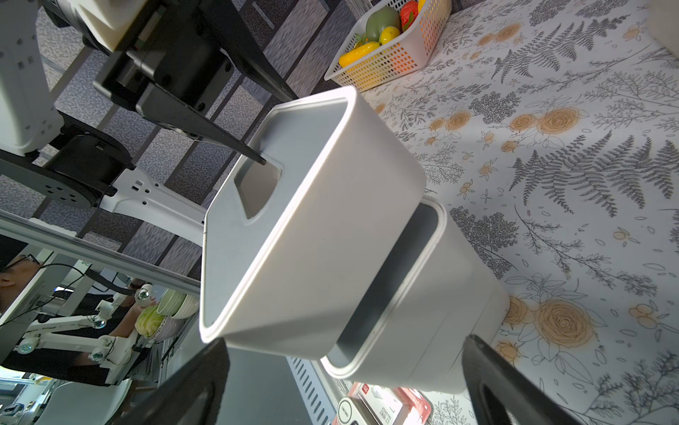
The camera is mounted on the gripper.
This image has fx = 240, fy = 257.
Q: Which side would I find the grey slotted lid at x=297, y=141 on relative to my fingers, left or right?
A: The grey slotted lid at x=297, y=141? left.
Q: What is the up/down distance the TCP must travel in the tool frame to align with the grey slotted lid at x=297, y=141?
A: You need 0.063 m up.
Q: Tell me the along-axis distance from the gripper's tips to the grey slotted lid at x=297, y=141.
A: Still 0.071 m.
